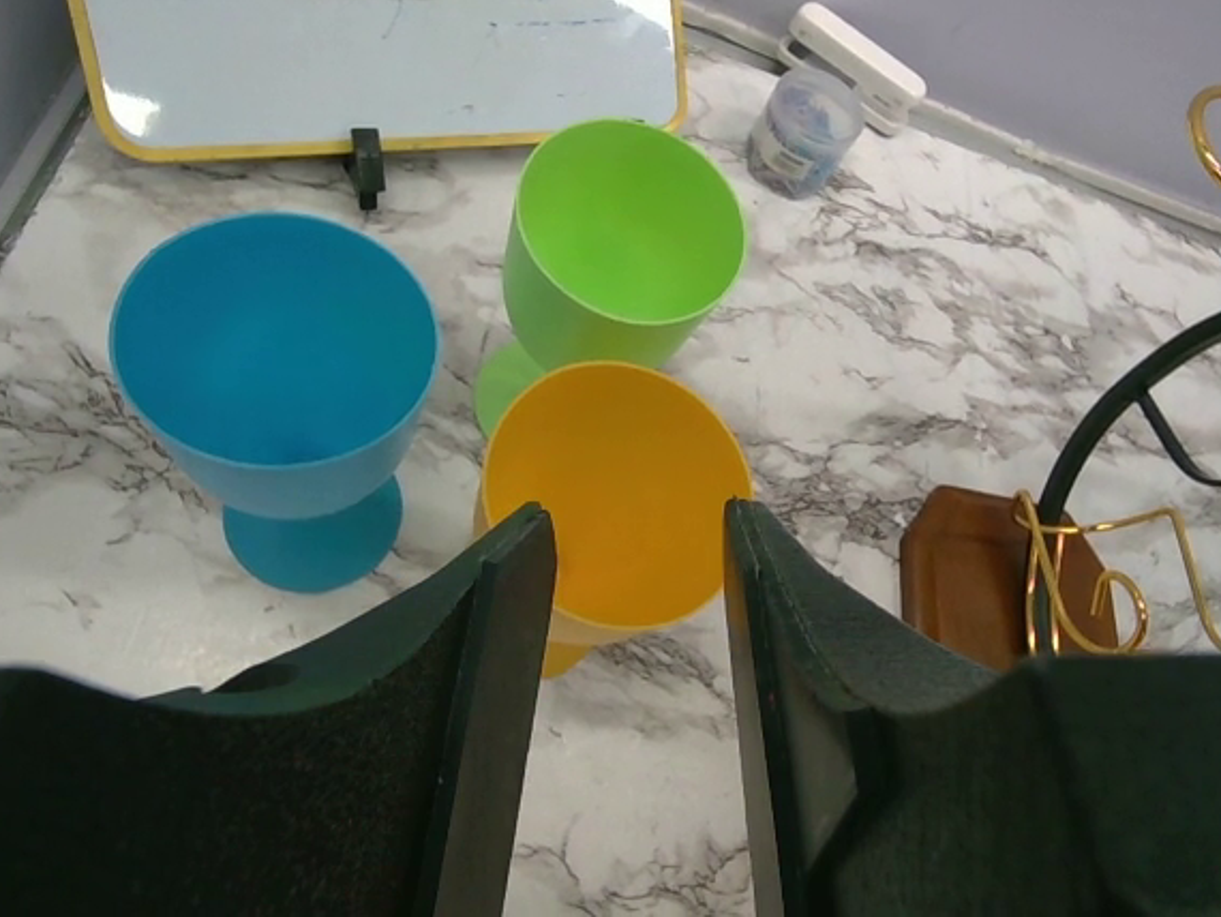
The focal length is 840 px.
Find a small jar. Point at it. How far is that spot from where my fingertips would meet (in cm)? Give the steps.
Where the fingertips would meet: at (637, 518), depth ≈ 14.9 cm
Small jar: at (810, 123), depth ≈ 50.0 cm
Ahead = object depth - fingertip depth = 50.0 - 14.9 = 35.1 cm
Right of the fingertips ≈ 8.6 cm
Down from the fingertips ≈ -19.2 cm
Straight-line distance = √(ahead² + right² + down²) = √(35.1² + 8.6² + (-19.2)²) = 40.9 cm
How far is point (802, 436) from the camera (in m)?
0.474
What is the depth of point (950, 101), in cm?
63.1
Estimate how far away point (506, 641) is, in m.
0.105
